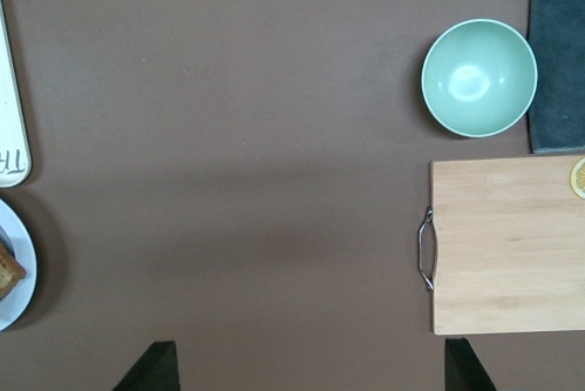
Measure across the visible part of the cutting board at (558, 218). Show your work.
True span ≈ 23.6 cm
Edges: (556, 156), (562, 329)
Apparent span = √((562 - 556)² + (329 - 156)²) = 173 px
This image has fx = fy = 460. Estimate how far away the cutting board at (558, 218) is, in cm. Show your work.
Distance from the camera = focal length × true span / apparent span = 460 × 23.6 / 173 = 62.8 cm
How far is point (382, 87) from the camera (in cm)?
57.4
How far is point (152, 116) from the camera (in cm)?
58.2
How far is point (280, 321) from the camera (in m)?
0.624
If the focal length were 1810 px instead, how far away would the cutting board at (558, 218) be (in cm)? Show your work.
Distance from the camera = focal length × true span / apparent span = 1810 × 23.6 / 173 = 246.9 cm
